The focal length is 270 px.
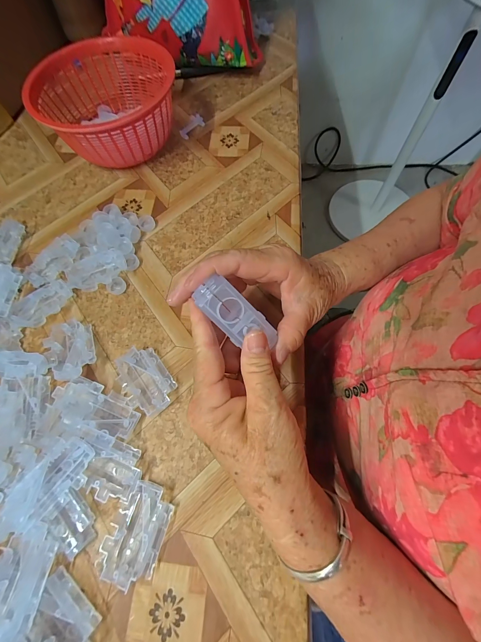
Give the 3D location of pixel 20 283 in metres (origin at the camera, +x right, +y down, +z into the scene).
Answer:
(-0.258, -0.044, 0.321)

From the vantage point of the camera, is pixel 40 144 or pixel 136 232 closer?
pixel 136 232

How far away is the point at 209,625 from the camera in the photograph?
0.209 metres

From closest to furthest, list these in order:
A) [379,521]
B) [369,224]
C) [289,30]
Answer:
[379,521]
[289,30]
[369,224]

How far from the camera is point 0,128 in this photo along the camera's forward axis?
44.3cm

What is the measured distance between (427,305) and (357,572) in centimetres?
18.7

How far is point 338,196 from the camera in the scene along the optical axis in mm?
1422

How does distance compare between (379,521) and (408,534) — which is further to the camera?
(379,521)

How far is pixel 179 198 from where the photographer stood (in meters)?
0.377

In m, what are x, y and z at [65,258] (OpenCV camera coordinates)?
(-0.213, -0.077, 0.334)

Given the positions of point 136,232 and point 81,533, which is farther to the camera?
point 136,232

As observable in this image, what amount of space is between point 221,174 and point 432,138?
1.256 m

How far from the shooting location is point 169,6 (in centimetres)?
42.4

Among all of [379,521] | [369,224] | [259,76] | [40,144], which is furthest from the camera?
[369,224]

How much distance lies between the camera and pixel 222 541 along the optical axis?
22.8 centimetres

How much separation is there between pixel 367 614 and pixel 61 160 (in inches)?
23.60

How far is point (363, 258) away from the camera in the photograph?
0.275 metres

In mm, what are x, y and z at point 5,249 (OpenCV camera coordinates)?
(-289, -87, 337)

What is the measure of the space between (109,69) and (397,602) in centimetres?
67.5

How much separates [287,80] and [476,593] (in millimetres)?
662

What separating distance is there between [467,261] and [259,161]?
30.1 centimetres

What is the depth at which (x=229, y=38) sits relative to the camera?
0.456 metres

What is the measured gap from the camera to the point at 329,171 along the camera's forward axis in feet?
5.173
